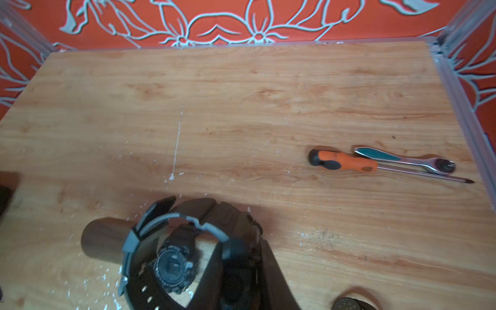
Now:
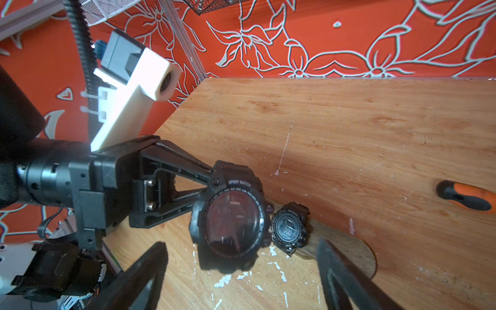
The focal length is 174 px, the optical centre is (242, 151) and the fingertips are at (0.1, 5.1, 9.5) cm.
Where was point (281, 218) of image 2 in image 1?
[164, 256]
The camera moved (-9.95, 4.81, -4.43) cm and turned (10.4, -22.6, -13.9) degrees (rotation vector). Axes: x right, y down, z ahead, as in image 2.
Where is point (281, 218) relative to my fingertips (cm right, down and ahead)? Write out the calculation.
In image 1: (164, 256)
Lens distortion: small
Corrected for the turn = (164, 256) rotated by (-10.4, 22.6, 13.9) degrees = (207, 273)
Parallax in x = 207 - 281 = -74 px
Pixels from centre = 207 - 242 = -35 px
Depth = (focal length * move right - pixels from centre * move ahead) / parallax = (174 * (-9.95) - (-35) * (-4.43)) / (-74) = (-1731.3 - 155.05) / (-74) = -1886.35 / (-74) = 25.5 cm
Right of the camera ~ 5.7 cm
Down from the camera ~ 9.1 cm
From the fingertips = (right, down, depth) - fingertips = (5.7, 9.1, 25.5) - (0.1, 5.1, 9.5) = (5.6, 4.0, 16.0) cm
Between the fingers? no
